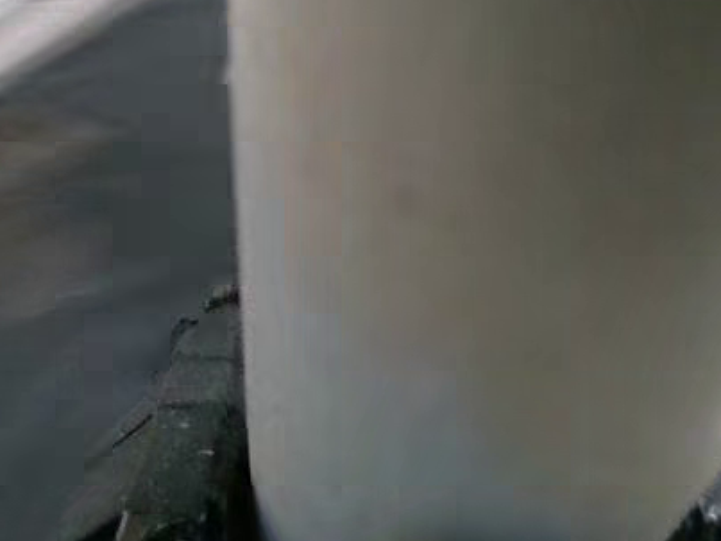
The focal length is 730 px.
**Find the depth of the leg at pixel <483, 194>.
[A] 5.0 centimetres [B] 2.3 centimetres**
[A] 5.0 centimetres

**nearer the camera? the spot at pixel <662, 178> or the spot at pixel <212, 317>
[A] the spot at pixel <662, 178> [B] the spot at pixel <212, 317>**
[A] the spot at pixel <662, 178>

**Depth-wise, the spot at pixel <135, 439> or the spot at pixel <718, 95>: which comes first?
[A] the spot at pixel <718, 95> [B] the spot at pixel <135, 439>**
[A] the spot at pixel <718, 95>

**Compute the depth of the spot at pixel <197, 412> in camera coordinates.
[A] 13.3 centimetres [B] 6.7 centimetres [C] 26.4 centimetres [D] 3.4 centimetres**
[B] 6.7 centimetres

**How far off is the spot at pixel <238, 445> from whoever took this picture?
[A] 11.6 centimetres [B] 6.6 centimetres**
[B] 6.6 centimetres

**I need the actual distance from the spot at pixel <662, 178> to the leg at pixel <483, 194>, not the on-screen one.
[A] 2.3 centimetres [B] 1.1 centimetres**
[B] 1.1 centimetres

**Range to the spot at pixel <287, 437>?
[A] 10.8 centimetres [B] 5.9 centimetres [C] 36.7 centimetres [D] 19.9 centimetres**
[B] 5.9 centimetres

